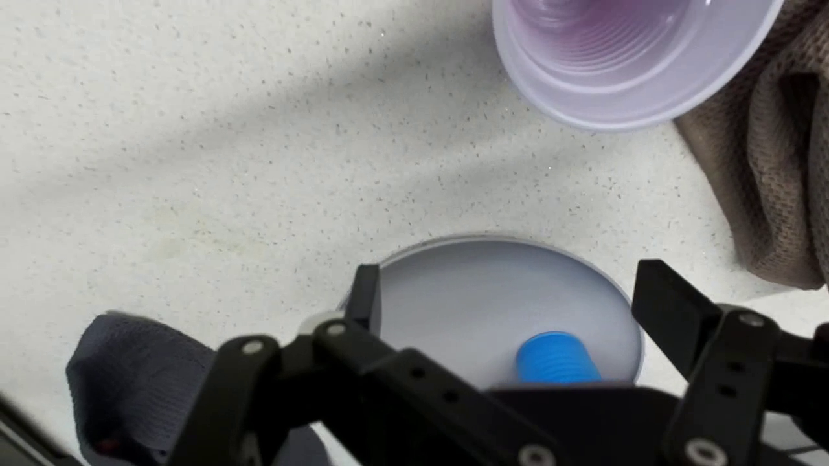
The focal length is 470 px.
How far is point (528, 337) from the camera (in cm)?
39.5
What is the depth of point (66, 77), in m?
0.29
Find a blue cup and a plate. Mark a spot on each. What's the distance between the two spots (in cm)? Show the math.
Blue cup: at (557, 359), depth ~ 36.5 cm
Plate: at (453, 305), depth ~ 38.0 cm
Gap in the image plane ~ 8.8 cm
Depth gap = 38.0 - 36.5 = 1.5 cm
Distance = sqrt(gap in the image plane**2 + depth gap**2) = sqrt(8.8**2 + 1.5**2) = 8.9 cm
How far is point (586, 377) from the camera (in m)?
0.35
